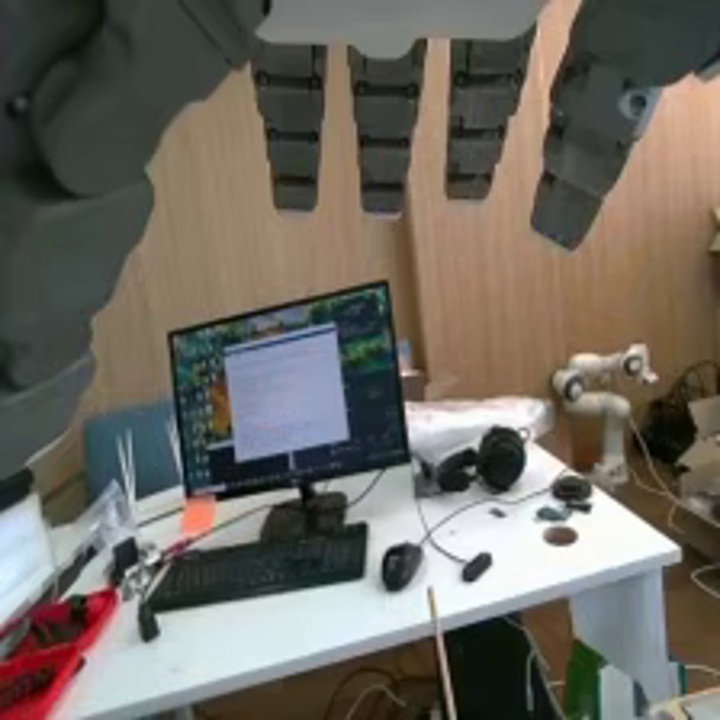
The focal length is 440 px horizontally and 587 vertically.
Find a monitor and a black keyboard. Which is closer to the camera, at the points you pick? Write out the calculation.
Monitor: pixel (303, 393), depth ~ 104.3 cm
Black keyboard: pixel (197, 580), depth ~ 89.9 cm
Compare the depths: 89.9 < 104.3
Closer: black keyboard
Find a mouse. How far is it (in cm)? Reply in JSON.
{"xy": [400, 564], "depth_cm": 78.0}
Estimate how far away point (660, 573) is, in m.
0.741
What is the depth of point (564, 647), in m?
1.639
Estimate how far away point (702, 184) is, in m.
2.779
